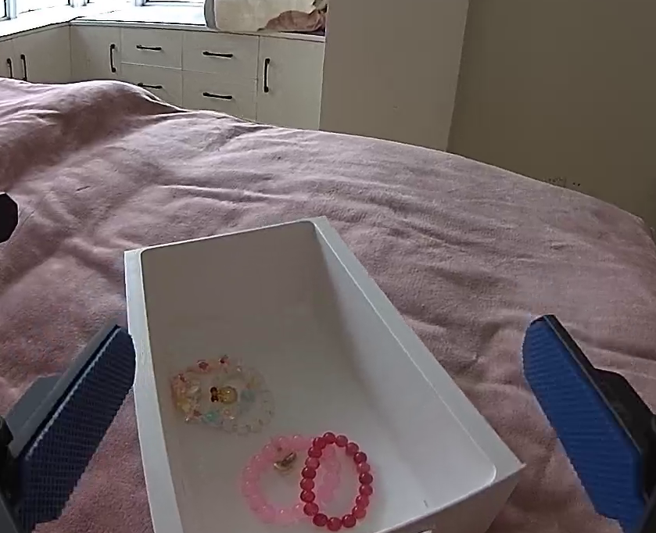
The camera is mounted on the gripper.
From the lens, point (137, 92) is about 0.86 metres away.
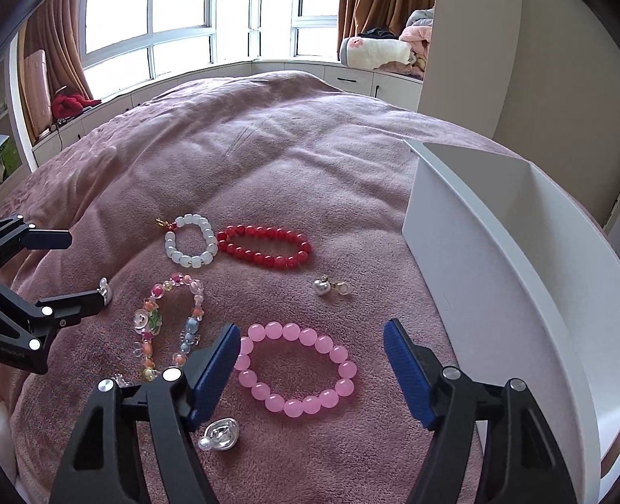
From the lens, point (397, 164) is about 0.33 metres away.
